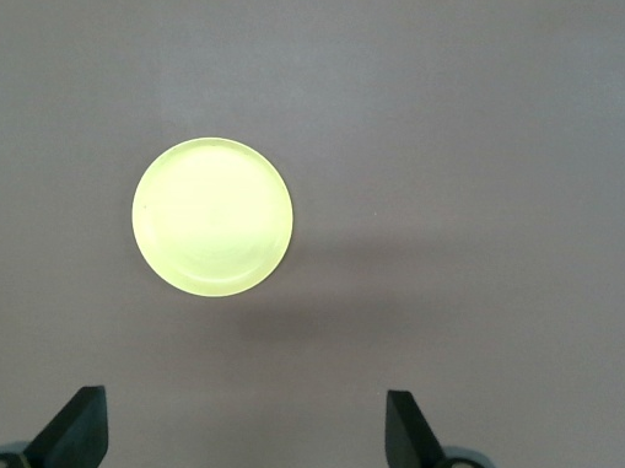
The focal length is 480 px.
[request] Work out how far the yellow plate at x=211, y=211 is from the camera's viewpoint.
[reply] About 56.4 centimetres.
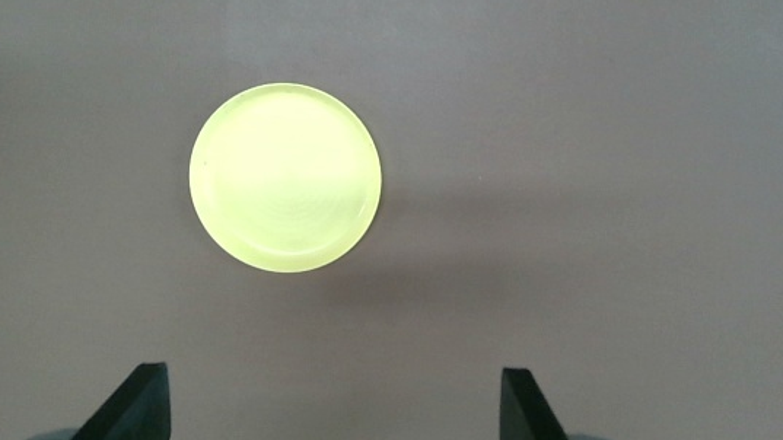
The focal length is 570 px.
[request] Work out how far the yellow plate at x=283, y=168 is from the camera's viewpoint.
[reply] About 56.0 centimetres.
